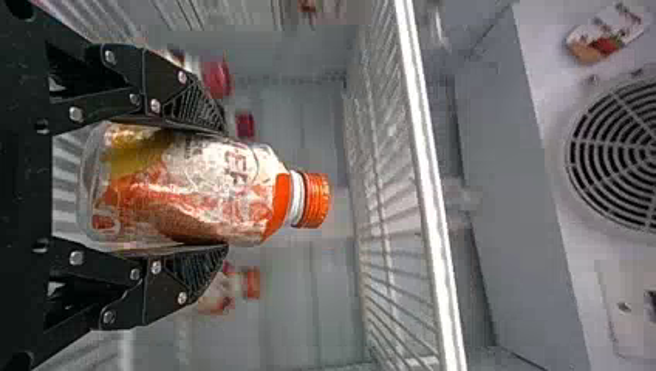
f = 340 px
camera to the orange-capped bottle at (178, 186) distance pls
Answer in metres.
approx. 0.162 m
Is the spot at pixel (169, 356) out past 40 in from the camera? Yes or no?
no
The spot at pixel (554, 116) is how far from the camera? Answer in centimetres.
approx. 39.0 cm
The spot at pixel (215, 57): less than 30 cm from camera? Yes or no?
no
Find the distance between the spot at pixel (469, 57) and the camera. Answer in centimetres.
approx. 54.2 cm
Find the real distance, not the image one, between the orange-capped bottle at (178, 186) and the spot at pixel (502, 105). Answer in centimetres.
approx. 44.2 cm
